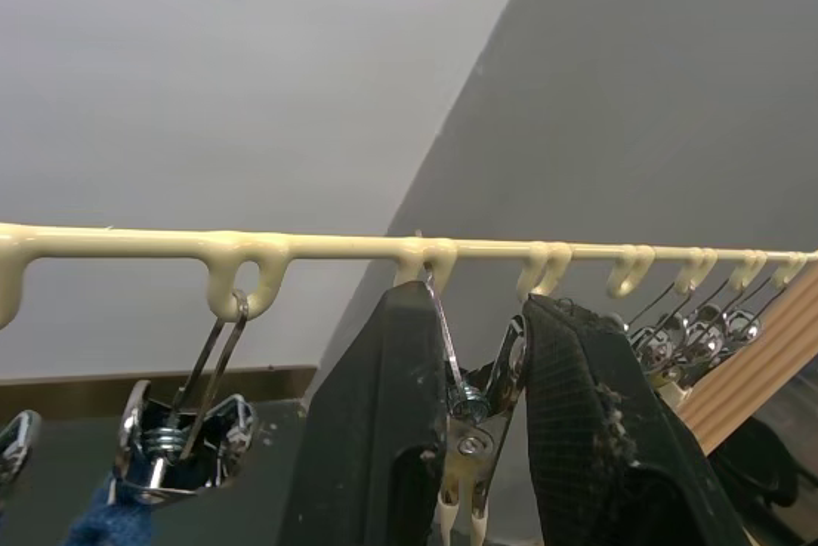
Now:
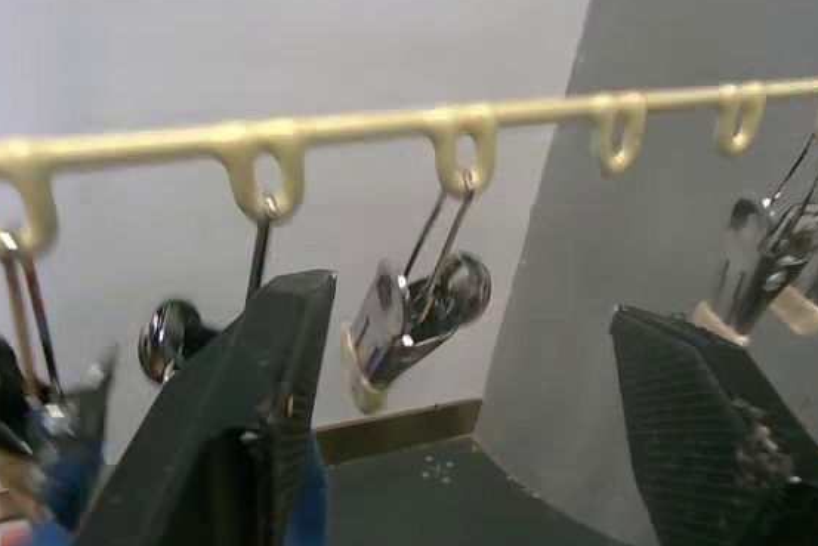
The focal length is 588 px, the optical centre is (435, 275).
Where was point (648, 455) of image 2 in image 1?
on the gripper
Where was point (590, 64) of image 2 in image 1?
[486, 72]
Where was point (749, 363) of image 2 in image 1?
on the gripper
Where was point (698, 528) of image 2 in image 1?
on the gripper
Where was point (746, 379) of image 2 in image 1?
on the gripper
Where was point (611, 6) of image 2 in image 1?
[516, 24]
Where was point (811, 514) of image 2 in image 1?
on the gripper
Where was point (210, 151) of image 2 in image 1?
moved
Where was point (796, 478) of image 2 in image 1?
on the gripper
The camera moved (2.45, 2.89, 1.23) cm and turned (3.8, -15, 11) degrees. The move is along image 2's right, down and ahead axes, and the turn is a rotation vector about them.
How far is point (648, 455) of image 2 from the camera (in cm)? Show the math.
In image 1: it moves with the camera, so can't triangulate
Depth by eye ≈ 8.8 cm
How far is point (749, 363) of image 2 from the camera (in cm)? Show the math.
In image 1: it moves with the camera, so can't triangulate
Depth by eye ≈ 8.0 cm
